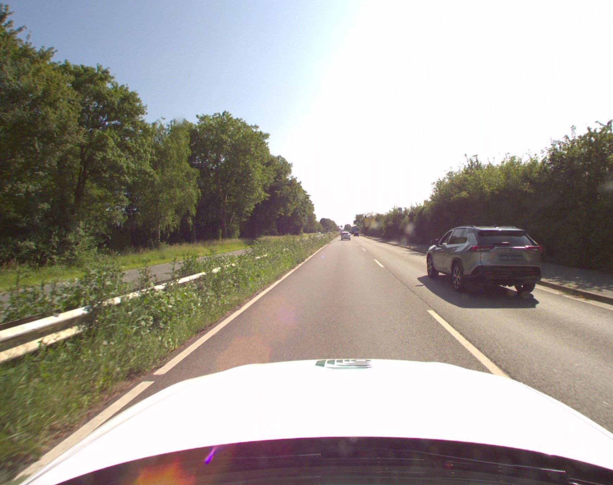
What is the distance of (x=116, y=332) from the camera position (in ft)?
14.3

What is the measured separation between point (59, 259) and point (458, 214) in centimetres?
2540

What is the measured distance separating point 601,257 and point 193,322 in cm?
1215

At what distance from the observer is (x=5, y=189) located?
50.2ft

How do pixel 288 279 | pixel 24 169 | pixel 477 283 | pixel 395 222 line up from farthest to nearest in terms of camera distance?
pixel 395 222 → pixel 24 169 → pixel 288 279 → pixel 477 283

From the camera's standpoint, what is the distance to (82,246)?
2135 centimetres

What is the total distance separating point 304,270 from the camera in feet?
43.8

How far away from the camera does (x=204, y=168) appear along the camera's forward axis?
42.0 metres

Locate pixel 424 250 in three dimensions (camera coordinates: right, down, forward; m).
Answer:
(8.95, 0.58, 24.77)

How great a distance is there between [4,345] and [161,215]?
29.2 meters

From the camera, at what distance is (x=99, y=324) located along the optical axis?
4.46 meters

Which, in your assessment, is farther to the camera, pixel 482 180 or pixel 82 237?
pixel 82 237

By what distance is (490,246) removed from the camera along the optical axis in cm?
670

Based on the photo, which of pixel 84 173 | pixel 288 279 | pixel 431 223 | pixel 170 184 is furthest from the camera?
pixel 431 223

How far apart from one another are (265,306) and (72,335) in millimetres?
3594

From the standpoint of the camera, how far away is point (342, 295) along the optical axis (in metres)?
8.09

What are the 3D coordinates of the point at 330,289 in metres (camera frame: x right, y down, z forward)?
(0.68, 1.22, 8.93)

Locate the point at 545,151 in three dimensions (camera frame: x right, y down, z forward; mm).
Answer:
(10740, -4039, 14160)

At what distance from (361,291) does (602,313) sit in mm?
4876

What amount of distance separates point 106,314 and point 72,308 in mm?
425

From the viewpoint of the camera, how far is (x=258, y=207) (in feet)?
183

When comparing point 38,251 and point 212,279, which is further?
point 38,251
